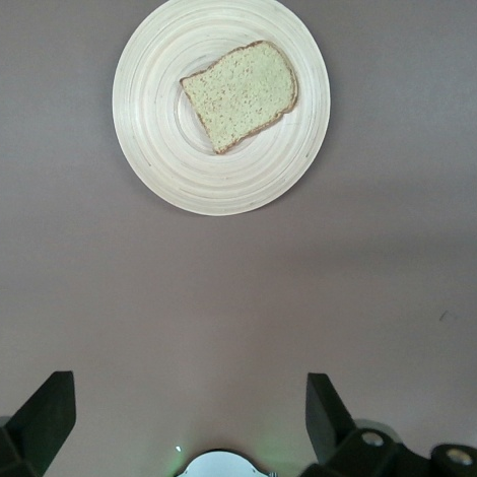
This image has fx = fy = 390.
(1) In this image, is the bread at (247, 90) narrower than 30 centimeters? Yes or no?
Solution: Yes.
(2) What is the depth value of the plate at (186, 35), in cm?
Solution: It's about 54.4 centimeters away.
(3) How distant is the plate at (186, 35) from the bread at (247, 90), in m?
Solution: Approximately 0.115 meters.
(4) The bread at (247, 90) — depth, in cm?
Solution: About 54.6 centimeters.
